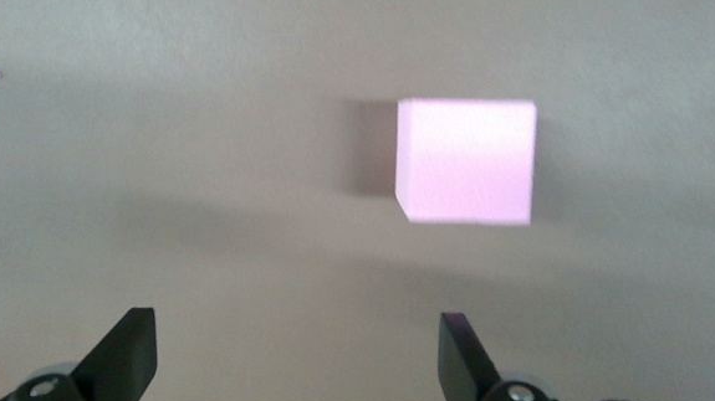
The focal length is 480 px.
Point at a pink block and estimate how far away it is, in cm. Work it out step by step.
Pixel: (464, 149)
Endpoints: (464, 222), (467, 100)
Apparent size = sqrt((467 - 464)^2 + (222 - 100)^2) = 122 px
Actual size ≈ 6.0 cm
Distance from the camera = focal length * actual size / apparent size = 480 * 6.0 / 122 = 23.6 cm
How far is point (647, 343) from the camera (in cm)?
30.5
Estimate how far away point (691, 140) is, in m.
0.291
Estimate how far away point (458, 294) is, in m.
0.308
